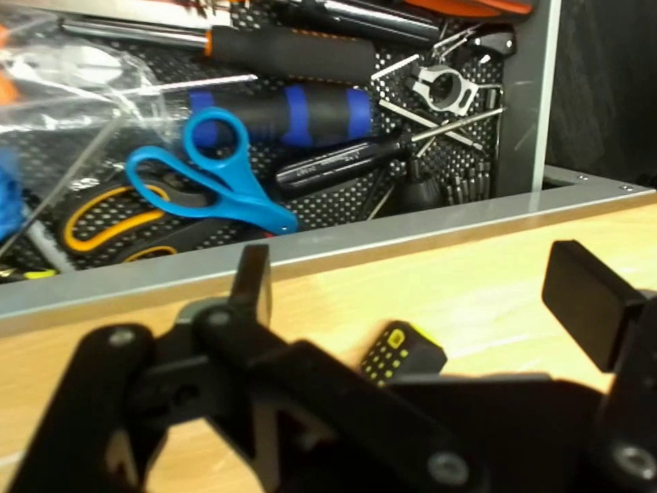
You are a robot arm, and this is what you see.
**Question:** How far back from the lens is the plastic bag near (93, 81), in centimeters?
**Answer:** about 30.5 centimeters

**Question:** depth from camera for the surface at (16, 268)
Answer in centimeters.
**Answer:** about 32.5 centimeters

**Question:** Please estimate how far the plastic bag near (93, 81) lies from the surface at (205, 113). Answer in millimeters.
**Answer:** about 67 millimeters

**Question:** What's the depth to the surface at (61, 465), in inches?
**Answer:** about 2.8 inches

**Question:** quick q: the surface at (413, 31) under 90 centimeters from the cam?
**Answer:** yes

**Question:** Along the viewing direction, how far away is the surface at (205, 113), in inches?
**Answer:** about 12.9 inches

